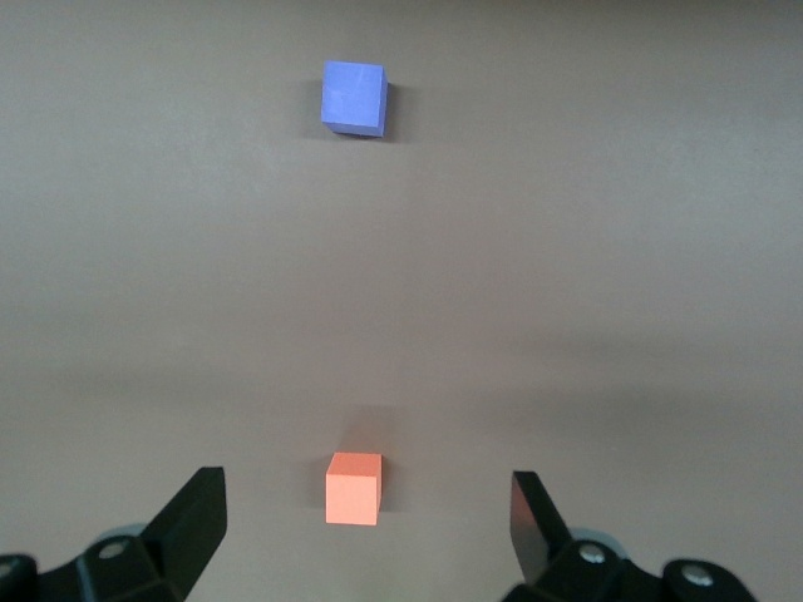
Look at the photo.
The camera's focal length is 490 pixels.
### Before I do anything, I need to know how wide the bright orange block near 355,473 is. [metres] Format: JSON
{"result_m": 0.064}

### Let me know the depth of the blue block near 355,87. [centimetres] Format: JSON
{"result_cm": 48.9}

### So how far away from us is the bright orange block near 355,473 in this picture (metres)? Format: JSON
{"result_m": 0.576}

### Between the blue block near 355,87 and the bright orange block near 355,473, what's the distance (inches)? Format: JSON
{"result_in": 16.9}

